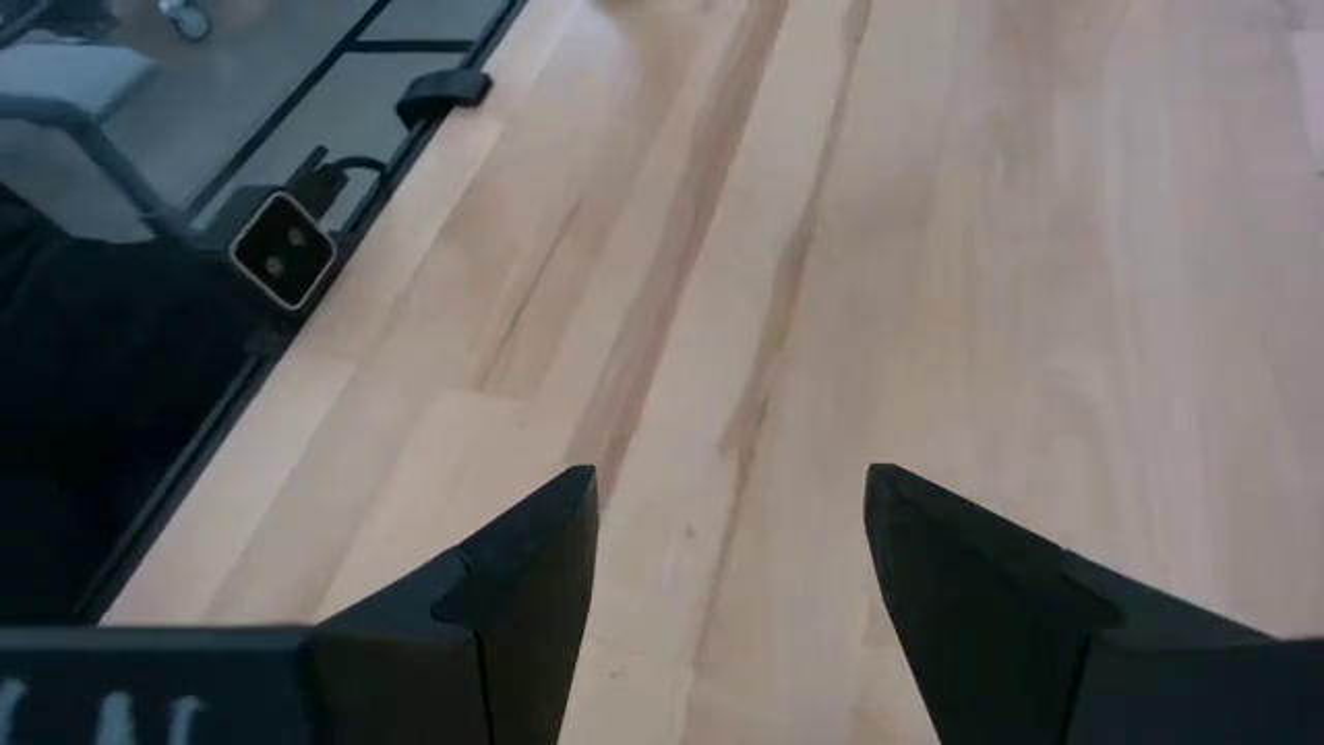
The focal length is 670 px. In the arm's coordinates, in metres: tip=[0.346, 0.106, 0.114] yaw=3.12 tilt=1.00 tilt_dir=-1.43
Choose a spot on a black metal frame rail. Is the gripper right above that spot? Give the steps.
Black metal frame rail: at (108, 582)
Where the gripper would land: (789, 659)
Error right in the image ≈ -0.268 m
Error up in the image ≈ 0.040 m
Image right, in the arm's axes = (cos(yaw), sin(yaw)) = (cos(3.12), sin(3.12)) = (-1.000, 0.022)
Image up, in the arm's axes = (-sin(yaw), cos(yaw)) = (-0.022, -1.000)
Move = error right · image right + error up · image up = -0.268 · (-1.000, 0.022) + 0.040 · (-0.022, -1.000) = (0.267, -0.046) m
New position = tip + move = (0.346, 0.106) + (0.267, -0.046) = (0.613, 0.060) m
Length of the move = √(0.267² + (-0.046)²) = 0.271 m
Lined up (within 0.02 m)? 0.271 ≥ 0.02, so no
